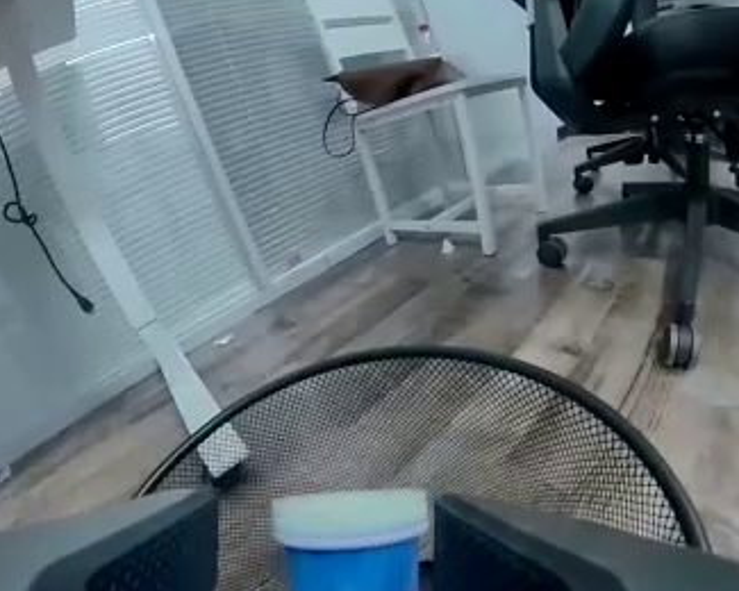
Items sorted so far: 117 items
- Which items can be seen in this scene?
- The scene shows a mesh basket, a blue object with a pale top, gripper fingers, a chair with an item on its seat, office chairs, window blinds, cables and a wood-look floor.
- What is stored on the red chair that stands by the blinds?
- The chair by the blinds is white rather than red, and a brown item rests on it.
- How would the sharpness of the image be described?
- Somewhat soft and slightly blurred.
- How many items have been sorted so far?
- A total of 117 items have been sorted so far.
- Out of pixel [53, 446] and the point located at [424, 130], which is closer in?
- pixel [53, 446]
